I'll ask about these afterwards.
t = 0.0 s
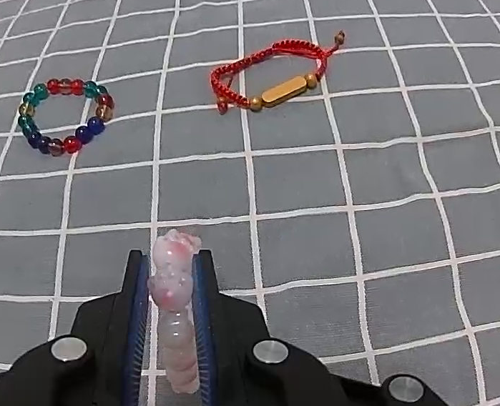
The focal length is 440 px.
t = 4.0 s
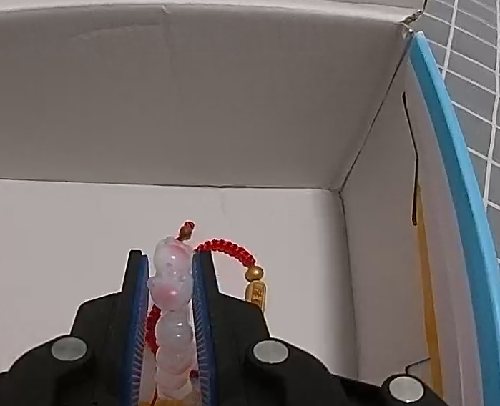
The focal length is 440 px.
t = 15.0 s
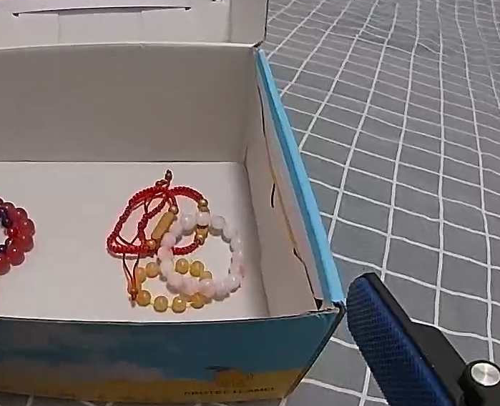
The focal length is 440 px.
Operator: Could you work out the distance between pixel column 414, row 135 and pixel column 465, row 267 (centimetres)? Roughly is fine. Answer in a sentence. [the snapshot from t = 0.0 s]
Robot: The real-world distance between pixel column 414, row 135 and pixel column 465, row 267 is approximately 8 cm.
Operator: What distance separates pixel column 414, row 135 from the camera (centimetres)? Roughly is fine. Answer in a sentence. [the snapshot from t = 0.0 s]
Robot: Along the camera's viewing axis, pixel column 414, row 135 is 23 cm out.
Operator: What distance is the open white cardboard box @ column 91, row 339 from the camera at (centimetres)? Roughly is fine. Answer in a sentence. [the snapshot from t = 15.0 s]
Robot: Along the camera's viewing axis, the open white cardboard box @ column 91, row 339 is 17 cm out.
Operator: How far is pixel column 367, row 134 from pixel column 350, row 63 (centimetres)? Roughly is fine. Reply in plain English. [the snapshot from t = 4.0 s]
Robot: Straight-line distance, pixel column 367, row 134 to pixel column 350, row 63: 4 cm.
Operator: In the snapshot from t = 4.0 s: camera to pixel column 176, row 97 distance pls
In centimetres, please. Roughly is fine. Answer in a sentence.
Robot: The distance between the camera and pixel column 176, row 97 comes out to 18 cm.
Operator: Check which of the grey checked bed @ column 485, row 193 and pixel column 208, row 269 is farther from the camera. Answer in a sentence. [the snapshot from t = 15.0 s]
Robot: Seen from the camera, of the grey checked bed @ column 485, row 193 and pixel column 208, row 269 the further one is the grey checked bed @ column 485, row 193.
